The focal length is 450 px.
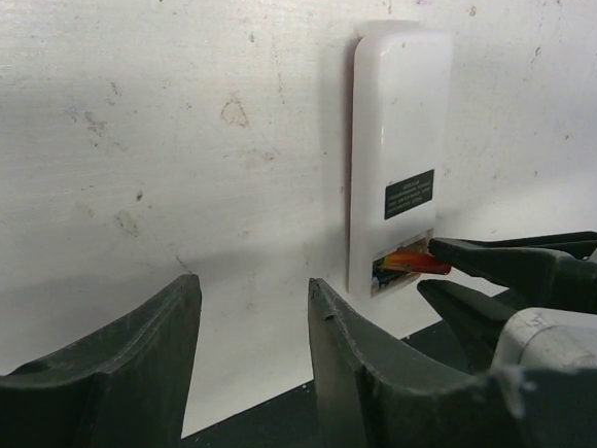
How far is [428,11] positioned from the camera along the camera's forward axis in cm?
22.5

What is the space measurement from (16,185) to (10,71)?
1.34 inches

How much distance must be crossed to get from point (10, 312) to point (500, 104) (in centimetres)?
28.4

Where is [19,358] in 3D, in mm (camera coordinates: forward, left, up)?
(147, 98, -47)

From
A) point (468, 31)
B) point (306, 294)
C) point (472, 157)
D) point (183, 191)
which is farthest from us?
point (472, 157)

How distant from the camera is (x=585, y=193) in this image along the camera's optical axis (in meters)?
0.407

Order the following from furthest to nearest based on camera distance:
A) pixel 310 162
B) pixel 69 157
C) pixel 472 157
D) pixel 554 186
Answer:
pixel 554 186
pixel 472 157
pixel 310 162
pixel 69 157

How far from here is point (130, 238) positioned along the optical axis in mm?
161

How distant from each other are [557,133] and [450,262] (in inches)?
7.34

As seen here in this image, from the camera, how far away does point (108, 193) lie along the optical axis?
152mm

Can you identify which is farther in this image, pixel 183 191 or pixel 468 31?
pixel 468 31

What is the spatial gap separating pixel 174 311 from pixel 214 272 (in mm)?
83

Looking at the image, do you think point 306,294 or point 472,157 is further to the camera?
point 472,157

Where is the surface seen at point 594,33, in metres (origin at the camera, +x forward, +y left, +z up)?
(0.335, -0.212, 0.137)

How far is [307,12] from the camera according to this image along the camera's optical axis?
18.2 centimetres

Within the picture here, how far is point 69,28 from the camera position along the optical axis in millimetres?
131

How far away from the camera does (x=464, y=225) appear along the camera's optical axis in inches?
11.80

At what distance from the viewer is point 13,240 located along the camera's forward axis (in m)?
0.137

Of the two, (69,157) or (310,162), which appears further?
(310,162)

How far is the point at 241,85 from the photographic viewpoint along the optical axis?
173 millimetres

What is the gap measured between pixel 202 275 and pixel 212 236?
17 mm

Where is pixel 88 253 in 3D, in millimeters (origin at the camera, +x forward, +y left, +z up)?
(153, 75, -11)

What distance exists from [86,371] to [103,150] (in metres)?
0.099
